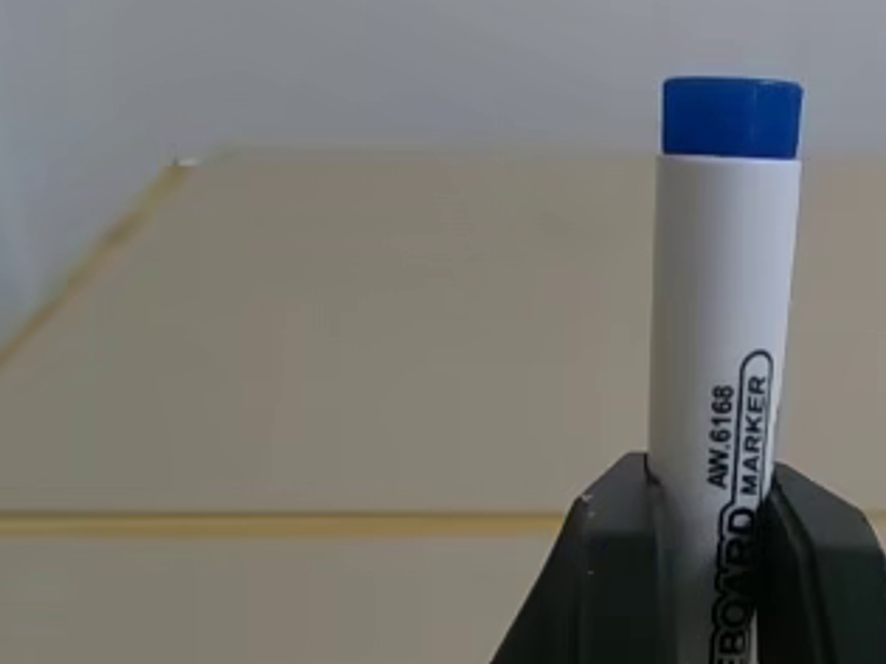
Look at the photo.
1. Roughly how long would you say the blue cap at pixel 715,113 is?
Approximately 1.3 cm.
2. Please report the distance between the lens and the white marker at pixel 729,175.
Approximately 10.6 cm.
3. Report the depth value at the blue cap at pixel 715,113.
Approximately 10.5 cm.
